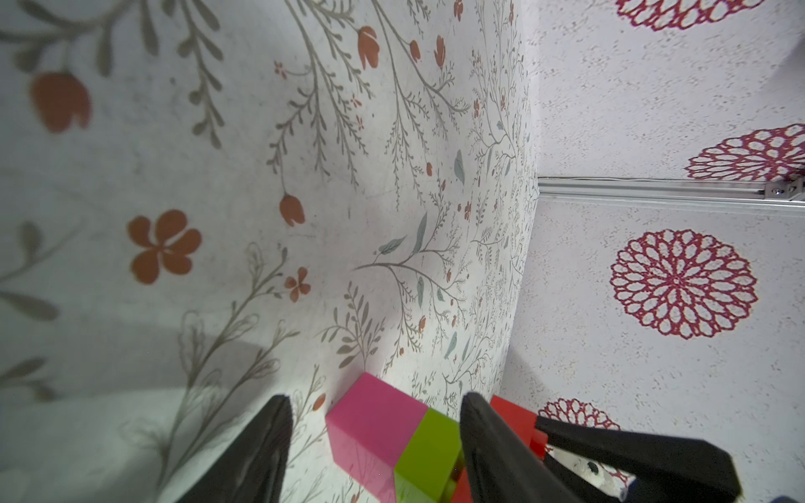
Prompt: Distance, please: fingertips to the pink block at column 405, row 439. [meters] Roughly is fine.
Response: 0.03

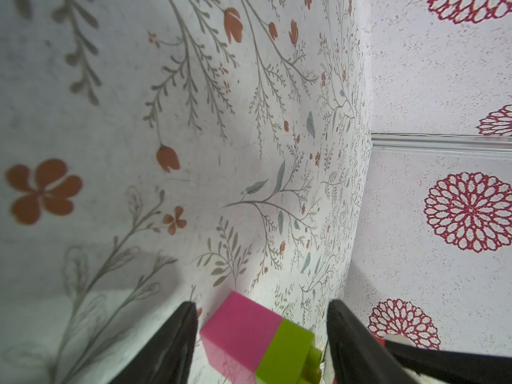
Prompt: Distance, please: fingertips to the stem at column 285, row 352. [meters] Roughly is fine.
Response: 0.03

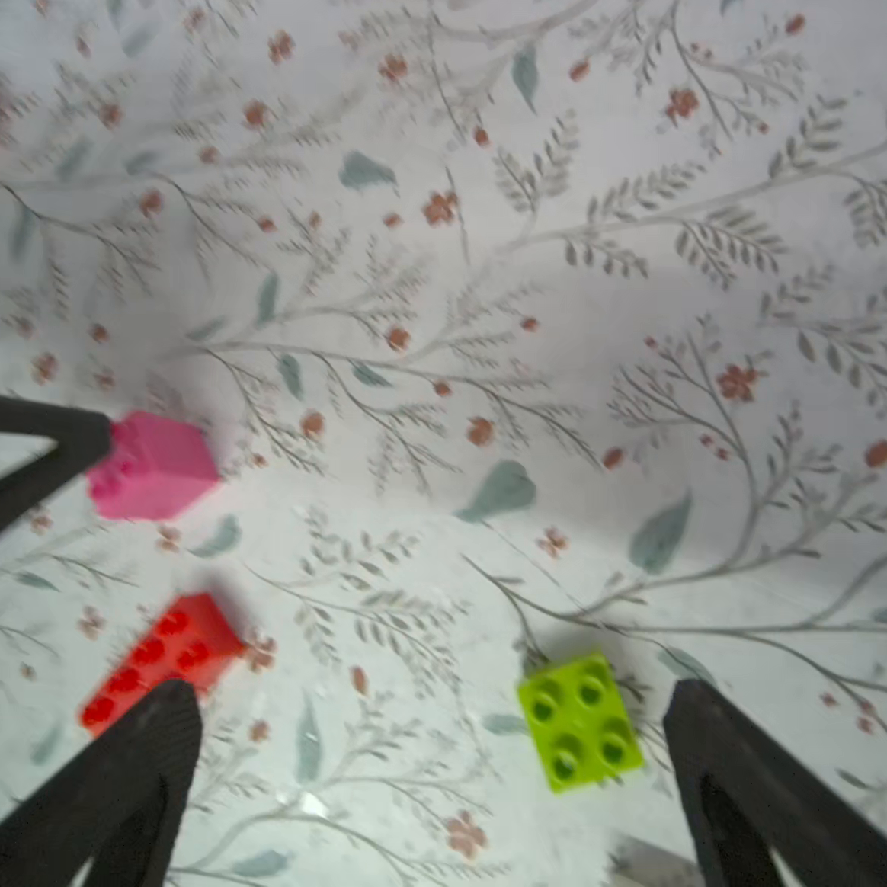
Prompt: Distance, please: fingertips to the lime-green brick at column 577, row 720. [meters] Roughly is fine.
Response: 0.09

